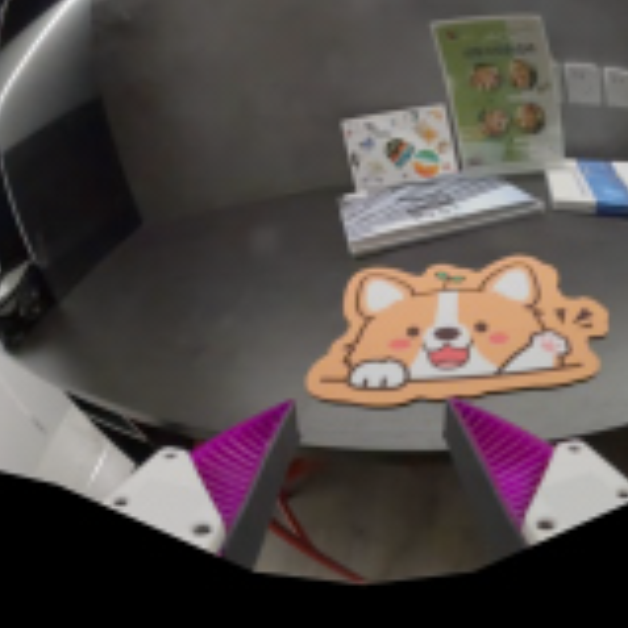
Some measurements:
Of the table seen at (x=199, y=286) and the flat corgi-shaped mouse mat seen at (x=452, y=329), the one with the larger depth is the table.
Looking at the point at (x=578, y=468) and the point at (x=159, y=302), the one further back is the point at (x=159, y=302).
Given the point at (x=436, y=357) and the point at (x=96, y=215), the farther one from the lens is the point at (x=96, y=215).
